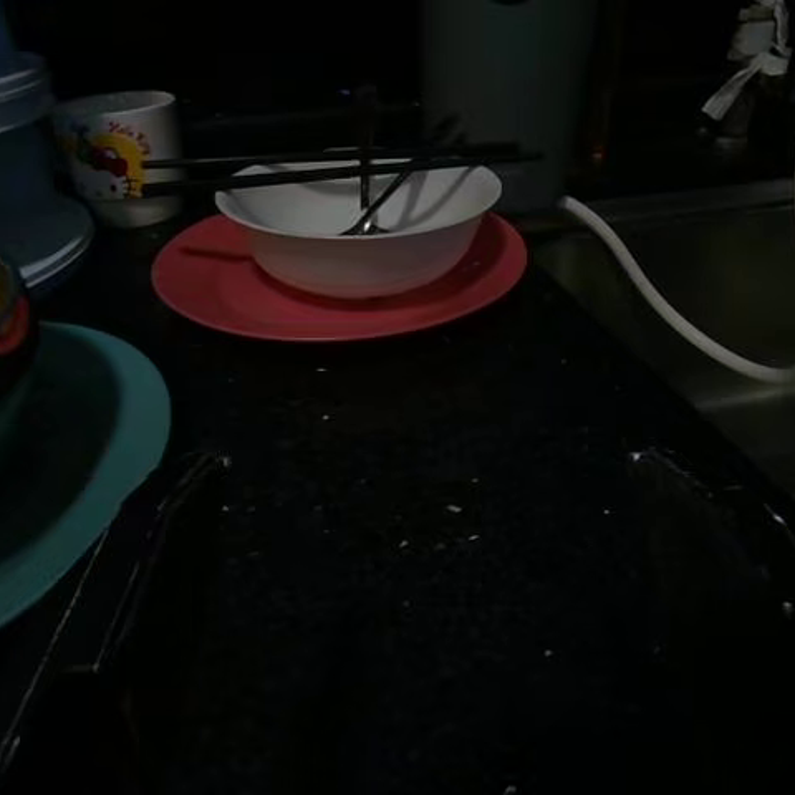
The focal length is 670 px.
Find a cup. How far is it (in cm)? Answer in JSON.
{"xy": [106, 133], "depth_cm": 45.9}
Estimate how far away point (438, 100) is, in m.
0.469
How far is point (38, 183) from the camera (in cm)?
44.1
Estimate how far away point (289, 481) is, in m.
0.262
